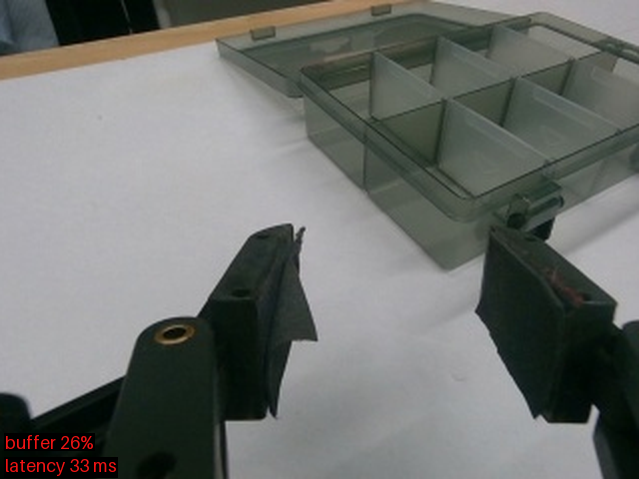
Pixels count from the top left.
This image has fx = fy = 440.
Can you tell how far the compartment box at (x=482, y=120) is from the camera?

0.19 meters, roughly.

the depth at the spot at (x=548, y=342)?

Its depth is about 0.07 meters.

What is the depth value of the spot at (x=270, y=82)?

That's 0.29 meters.

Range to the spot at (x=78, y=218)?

Approximately 0.22 meters.

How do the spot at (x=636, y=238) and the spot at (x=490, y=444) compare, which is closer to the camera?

The spot at (x=490, y=444) sits closer.

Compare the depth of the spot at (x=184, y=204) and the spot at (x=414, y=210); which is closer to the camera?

The spot at (x=414, y=210) is closest.

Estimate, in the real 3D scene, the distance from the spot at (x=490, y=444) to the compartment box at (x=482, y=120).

About 0.14 meters.

